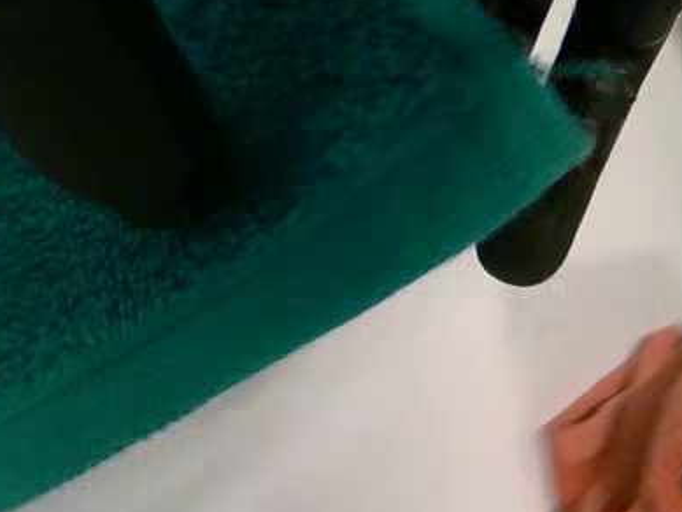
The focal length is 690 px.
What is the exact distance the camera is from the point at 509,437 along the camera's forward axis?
0.984ft

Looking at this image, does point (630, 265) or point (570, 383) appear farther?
point (630, 265)

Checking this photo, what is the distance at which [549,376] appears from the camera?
33.2cm

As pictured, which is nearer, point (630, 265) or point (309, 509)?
point (309, 509)

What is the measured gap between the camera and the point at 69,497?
0.573 ft

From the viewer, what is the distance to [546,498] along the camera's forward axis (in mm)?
306

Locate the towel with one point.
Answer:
(193, 255)

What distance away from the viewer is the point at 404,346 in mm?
272

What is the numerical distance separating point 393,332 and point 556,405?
109 millimetres

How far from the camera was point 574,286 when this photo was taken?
0.367 m

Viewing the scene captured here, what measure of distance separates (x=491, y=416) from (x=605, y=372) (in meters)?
0.102

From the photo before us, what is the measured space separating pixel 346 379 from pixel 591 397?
0.521 feet

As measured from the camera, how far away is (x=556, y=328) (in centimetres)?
34.6

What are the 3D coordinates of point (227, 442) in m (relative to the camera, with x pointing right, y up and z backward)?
(-0.035, -0.057, -0.210)

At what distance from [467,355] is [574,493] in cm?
7.8

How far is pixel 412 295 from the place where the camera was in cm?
28.3

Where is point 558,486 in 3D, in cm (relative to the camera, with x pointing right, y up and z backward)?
(9.6, -10.3, -30.9)
